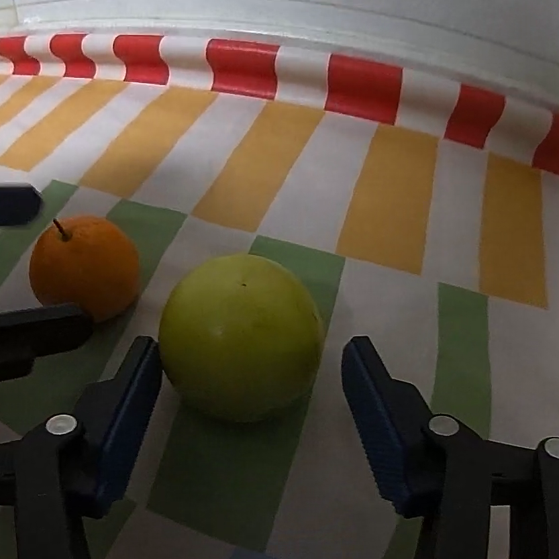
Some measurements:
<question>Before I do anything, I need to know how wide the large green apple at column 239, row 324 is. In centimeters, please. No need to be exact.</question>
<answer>About 4 cm</answer>
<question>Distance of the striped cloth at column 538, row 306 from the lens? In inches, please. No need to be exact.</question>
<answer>About 6 in</answer>
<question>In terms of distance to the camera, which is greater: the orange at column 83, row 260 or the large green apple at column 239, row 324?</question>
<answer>The orange</answer>
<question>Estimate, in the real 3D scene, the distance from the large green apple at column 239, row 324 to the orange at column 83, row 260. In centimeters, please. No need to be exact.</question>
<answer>About 6 cm</answer>
